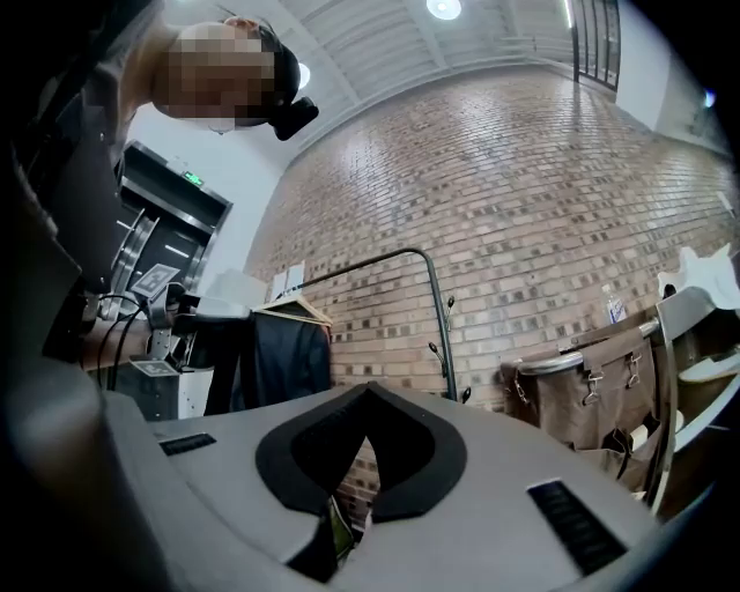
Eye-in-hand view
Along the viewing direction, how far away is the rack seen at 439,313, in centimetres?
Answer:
Around 55.2 cm.
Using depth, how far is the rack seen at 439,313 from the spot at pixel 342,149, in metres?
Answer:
I'd say 2.694 m.
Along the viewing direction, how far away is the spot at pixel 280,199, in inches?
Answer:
98.9 in.
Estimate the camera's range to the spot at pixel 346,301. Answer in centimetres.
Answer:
It's 107.1 cm away.
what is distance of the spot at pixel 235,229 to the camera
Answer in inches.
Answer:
88.8 in, roughly.
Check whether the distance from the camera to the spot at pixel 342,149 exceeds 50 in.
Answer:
Yes
